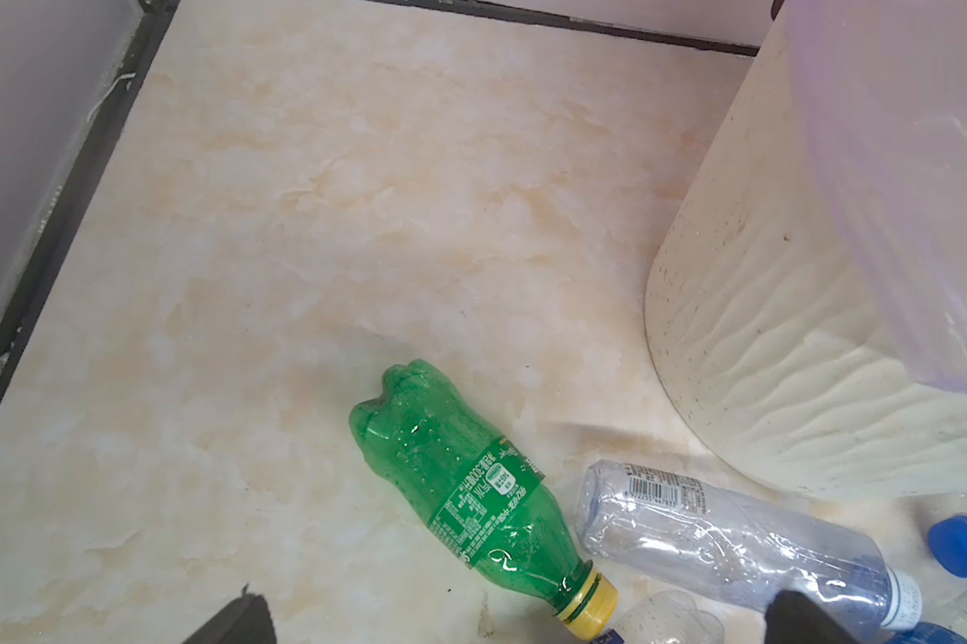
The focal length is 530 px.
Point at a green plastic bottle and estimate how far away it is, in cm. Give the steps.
Position in the image: (476, 492)
Edges: (380, 396), (606, 622)
Apparent size = sqrt((606 - 380)^2 + (622 - 396)^2) = 320 px
Actual size: about 15.7 cm
Distance = focal length * actual size / apparent size = 530 * 15.7 / 320 = 26.0 cm
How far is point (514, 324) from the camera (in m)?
0.362
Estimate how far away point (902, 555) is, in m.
0.331
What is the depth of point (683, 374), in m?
0.323
